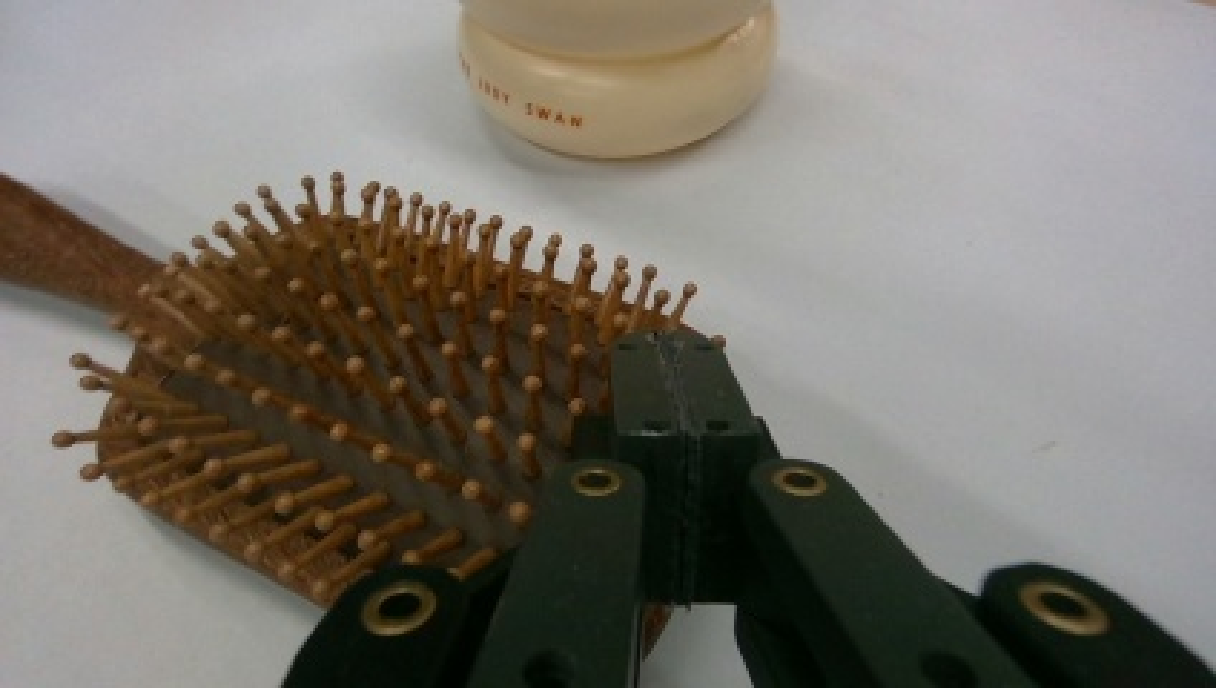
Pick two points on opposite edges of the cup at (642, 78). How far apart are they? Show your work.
Actual span ≈ 9.2 cm
Opposite edges: (468, 78), (767, 78)
Span in the image = 767 - 468 = 299 px
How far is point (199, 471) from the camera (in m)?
0.106
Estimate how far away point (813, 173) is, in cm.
19.1
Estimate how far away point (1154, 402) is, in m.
0.143
